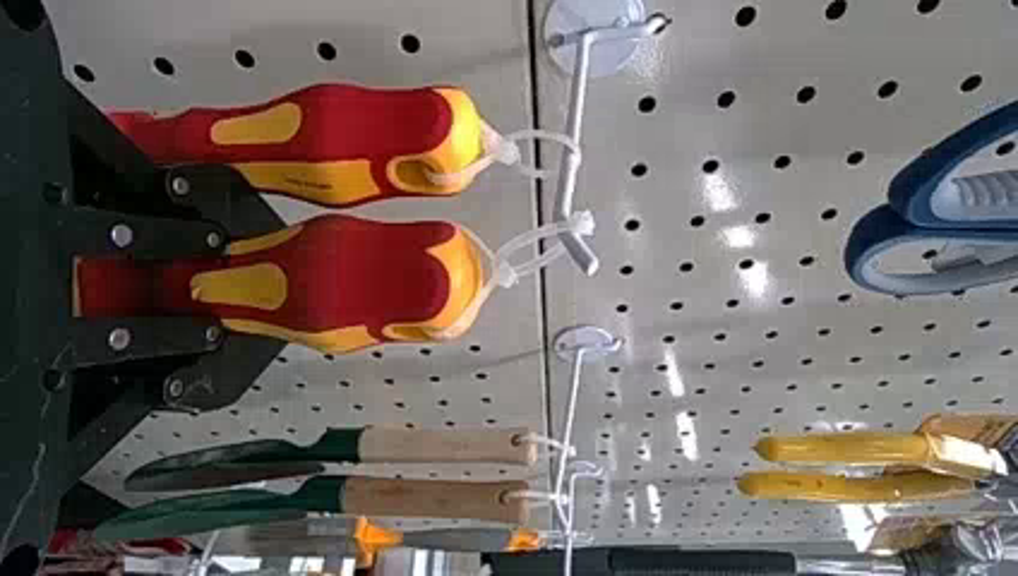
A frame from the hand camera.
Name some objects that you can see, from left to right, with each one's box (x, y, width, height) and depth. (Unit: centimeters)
orange gray handled tool: [108, 84, 377, 122]; 12.0 cm
orange gray handled tool: [216, 516, 327, 53]; 40.4 cm
green trowel wooden handle: [288, 427, 250, 39]; 25.9 cm
green trowel wooden handle: [339, 478, 189, 48]; 24.1 cm
metal pegboard hook: [552, 326, 70, 250]; 29.8 cm
yellow handled tool: [737, 470, 240, 34]; 24.3 cm
yellow handled tool: [756, 432, 252, 48]; 21.6 cm

